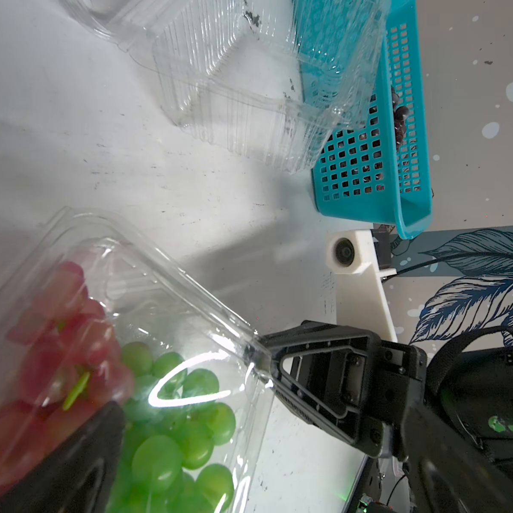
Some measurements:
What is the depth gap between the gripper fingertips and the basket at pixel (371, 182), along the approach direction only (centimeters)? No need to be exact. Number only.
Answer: 24
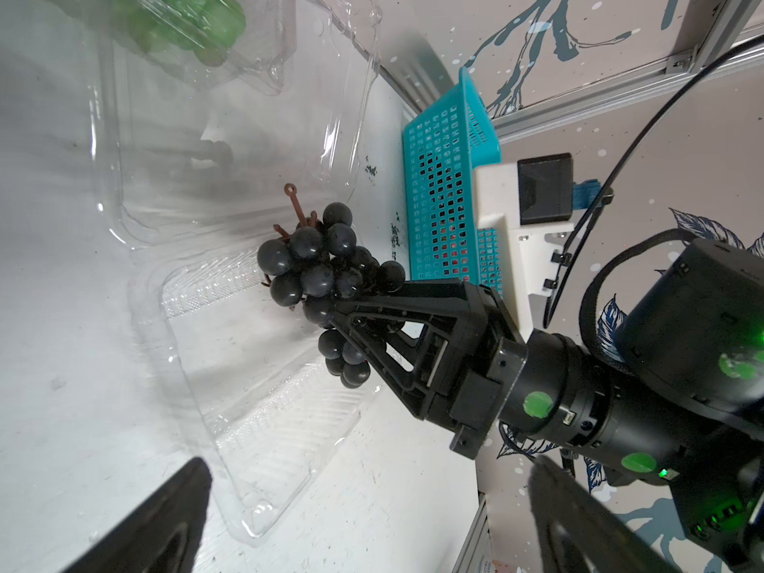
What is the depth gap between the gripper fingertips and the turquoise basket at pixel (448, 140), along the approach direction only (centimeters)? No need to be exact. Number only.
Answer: 40
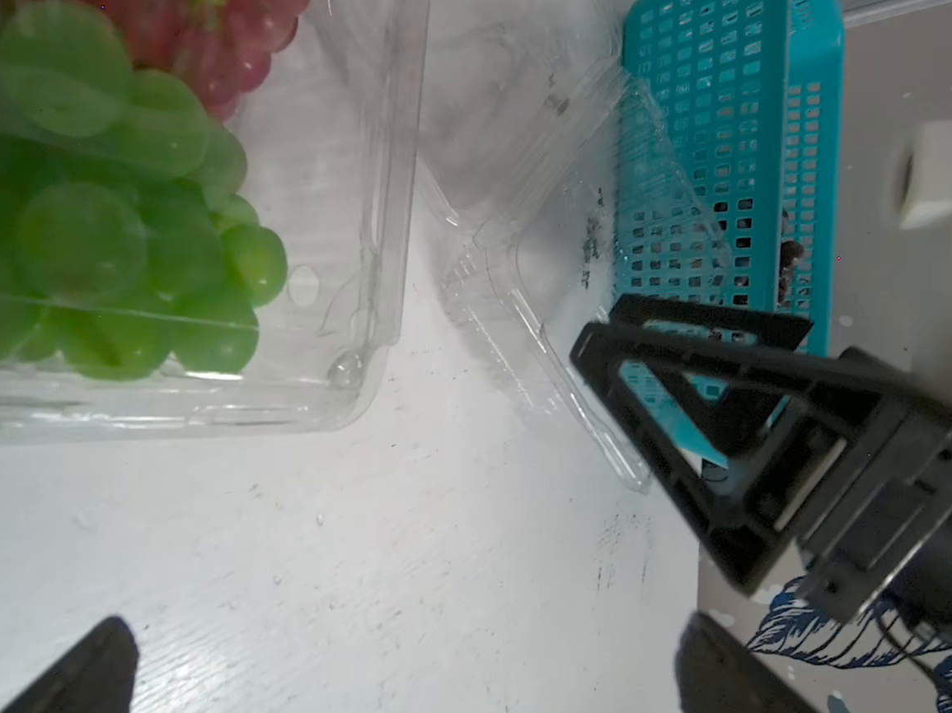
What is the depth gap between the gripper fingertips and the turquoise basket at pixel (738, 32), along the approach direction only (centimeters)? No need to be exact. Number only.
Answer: 31
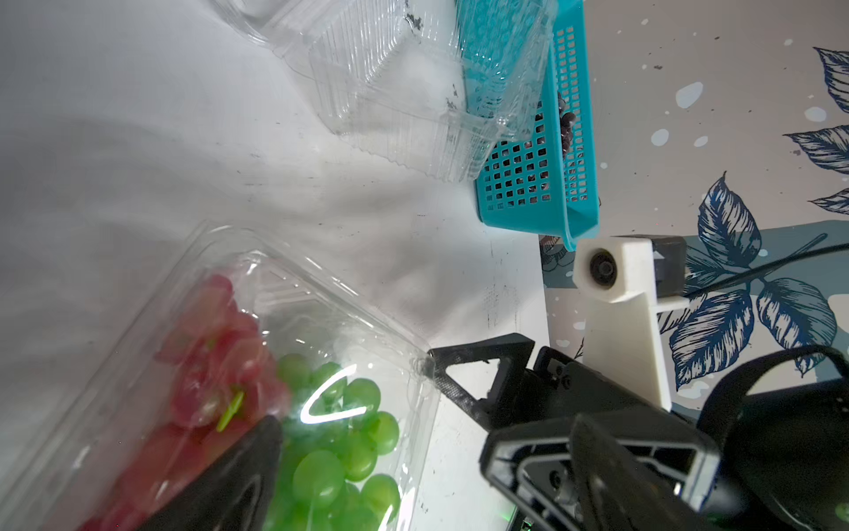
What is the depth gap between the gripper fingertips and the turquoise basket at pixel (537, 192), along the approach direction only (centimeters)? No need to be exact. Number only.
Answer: 24
